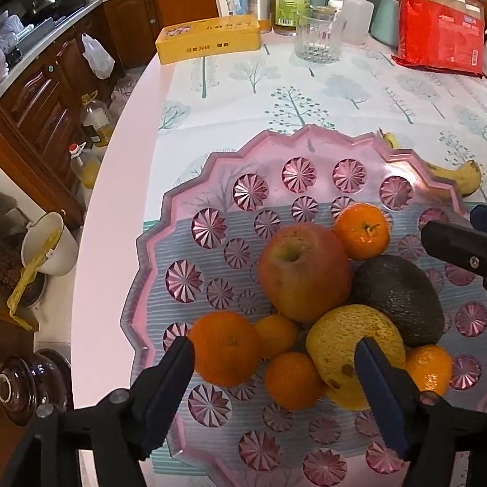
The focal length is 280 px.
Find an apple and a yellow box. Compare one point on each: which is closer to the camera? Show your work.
Apple: pixel (304, 267), depth ≈ 17.1 cm
Yellow box: pixel (201, 38), depth ≈ 33.9 cm
Depths: 17.1 < 33.9
Answer: apple
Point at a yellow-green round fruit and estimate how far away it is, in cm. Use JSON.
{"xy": [334, 336], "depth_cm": 15.0}
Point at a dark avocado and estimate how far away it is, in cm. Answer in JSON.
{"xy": [391, 285], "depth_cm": 17.4}
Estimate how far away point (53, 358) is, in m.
0.77
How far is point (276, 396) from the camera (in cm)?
16.1
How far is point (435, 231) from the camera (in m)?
0.12
